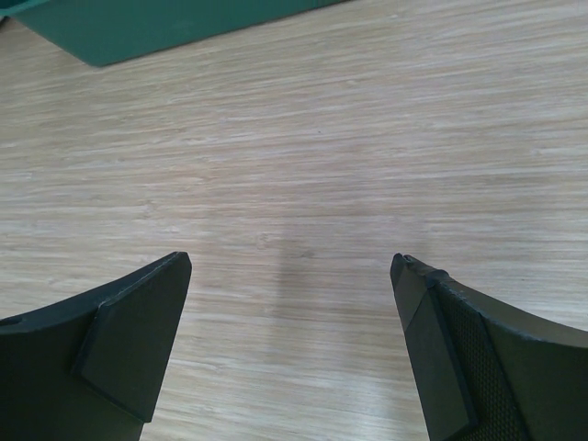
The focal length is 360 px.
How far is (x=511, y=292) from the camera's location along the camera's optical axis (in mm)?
197

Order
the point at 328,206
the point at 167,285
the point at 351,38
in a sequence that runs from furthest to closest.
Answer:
1. the point at 351,38
2. the point at 328,206
3. the point at 167,285

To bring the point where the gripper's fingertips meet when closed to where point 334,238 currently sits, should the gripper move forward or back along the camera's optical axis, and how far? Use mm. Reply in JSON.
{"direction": "forward", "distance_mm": 86}

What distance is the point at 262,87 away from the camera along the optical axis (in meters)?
0.280

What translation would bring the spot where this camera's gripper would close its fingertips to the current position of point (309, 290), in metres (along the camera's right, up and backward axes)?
(0.012, -0.028, -0.084)

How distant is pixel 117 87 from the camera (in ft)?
1.087

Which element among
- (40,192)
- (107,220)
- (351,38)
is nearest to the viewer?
(351,38)

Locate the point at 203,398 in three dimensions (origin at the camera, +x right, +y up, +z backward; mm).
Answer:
(-62, -120, -240)

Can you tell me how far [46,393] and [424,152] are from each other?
0.724 ft

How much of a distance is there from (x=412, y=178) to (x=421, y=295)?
124mm

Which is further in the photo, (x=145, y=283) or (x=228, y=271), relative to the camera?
(x=228, y=271)

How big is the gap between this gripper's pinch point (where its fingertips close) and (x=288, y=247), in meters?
0.095

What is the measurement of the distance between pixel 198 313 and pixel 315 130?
6.08 inches

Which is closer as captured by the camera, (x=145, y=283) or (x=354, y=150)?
(x=145, y=283)

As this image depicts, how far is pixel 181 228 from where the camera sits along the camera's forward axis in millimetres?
276

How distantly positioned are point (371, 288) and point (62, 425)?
0.175 m

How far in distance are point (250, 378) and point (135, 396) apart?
14.2 centimetres

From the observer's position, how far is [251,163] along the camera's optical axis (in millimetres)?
268

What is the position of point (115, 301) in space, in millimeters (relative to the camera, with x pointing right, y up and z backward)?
(-46, -21, -91)

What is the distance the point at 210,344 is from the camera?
247mm

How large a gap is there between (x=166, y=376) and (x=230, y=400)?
52 millimetres

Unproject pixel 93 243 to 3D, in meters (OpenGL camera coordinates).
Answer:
(-0.170, -0.020, -0.301)

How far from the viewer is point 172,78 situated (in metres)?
0.312

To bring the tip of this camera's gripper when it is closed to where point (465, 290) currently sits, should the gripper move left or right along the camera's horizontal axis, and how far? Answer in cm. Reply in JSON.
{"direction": "right", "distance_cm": 5.2}

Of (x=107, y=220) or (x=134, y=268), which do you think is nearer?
(x=134, y=268)

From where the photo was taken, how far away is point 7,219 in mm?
341

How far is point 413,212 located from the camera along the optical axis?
0.223 m
